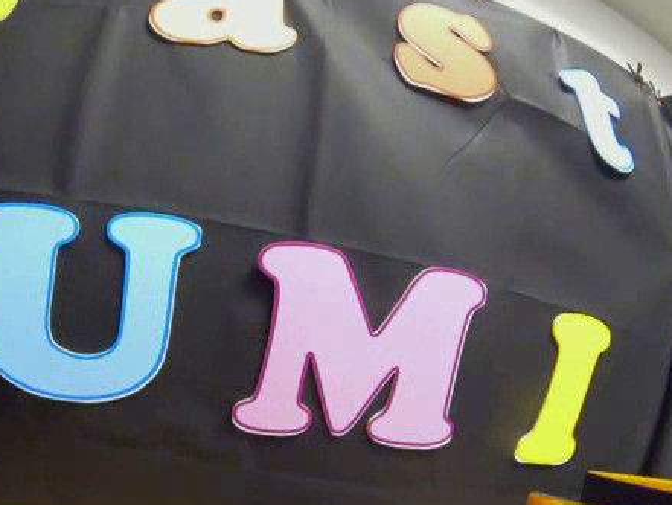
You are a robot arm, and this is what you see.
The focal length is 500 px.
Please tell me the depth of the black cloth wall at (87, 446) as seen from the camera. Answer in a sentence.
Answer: In camera coordinates, the black cloth wall at (87, 446) has a depth of 62.0 centimeters.
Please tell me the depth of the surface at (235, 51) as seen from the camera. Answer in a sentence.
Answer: The camera sees the surface at (235, 51) at a depth of 69.7 centimeters.
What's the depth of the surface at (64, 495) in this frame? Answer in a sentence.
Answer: Measured from the camera, the surface at (64, 495) is 61.2 centimeters away.
